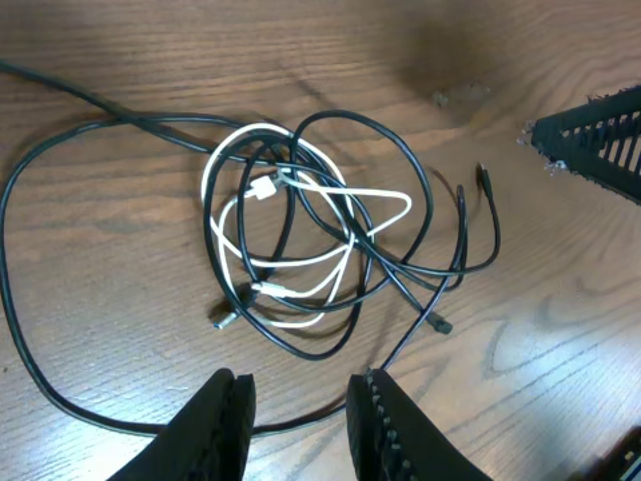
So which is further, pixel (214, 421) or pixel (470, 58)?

pixel (470, 58)

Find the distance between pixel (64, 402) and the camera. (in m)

0.24

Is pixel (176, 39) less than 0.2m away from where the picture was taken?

no

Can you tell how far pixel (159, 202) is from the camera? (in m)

0.28

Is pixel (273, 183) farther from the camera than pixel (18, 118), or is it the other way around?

pixel (273, 183)

